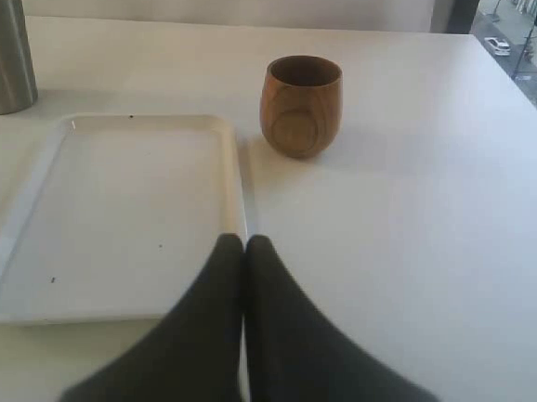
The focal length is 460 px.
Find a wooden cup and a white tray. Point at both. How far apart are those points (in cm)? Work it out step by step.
Wooden cup: pixel (300, 102), depth ~ 41.0 cm
White tray: pixel (114, 218), depth ~ 37.7 cm
Gap in the image plane ~ 18.6 cm
Depth gap = 41.0 - 37.7 = 3.3 cm
Total distance = sqrt(gap in the image plane**2 + depth gap**2) = sqrt(18.6**2 + 3.3**2) = 18.9 cm
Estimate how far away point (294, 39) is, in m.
0.719
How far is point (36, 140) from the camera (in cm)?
47.3
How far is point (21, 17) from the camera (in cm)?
48.1
